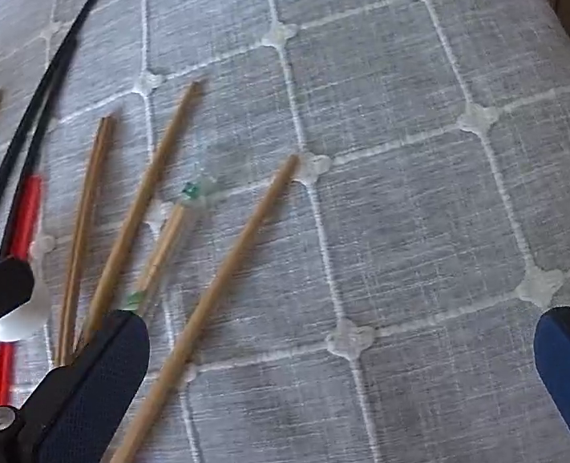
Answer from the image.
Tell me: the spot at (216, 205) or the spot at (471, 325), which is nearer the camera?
the spot at (471, 325)
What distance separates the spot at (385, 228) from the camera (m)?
approximately 0.184 meters
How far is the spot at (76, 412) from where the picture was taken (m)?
approximately 0.081 meters
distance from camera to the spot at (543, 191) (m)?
approximately 0.165 meters
